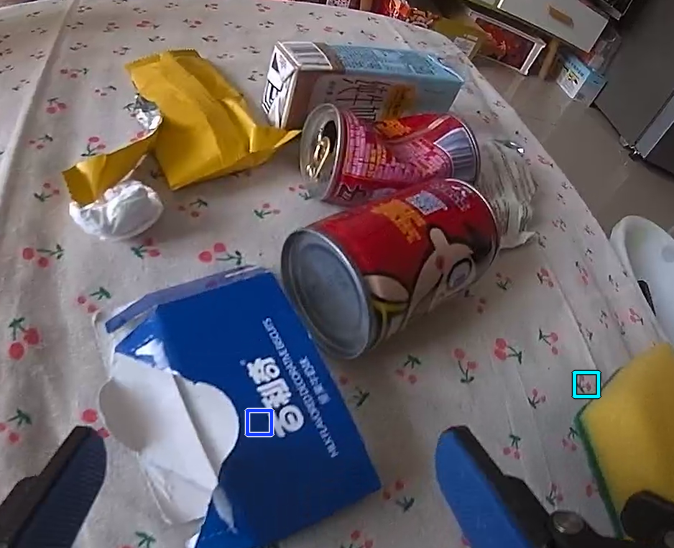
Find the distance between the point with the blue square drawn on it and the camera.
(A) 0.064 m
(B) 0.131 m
(B)
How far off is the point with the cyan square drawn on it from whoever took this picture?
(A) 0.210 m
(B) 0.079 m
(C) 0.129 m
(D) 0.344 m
(A)
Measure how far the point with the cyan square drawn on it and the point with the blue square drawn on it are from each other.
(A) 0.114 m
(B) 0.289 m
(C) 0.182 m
(C)
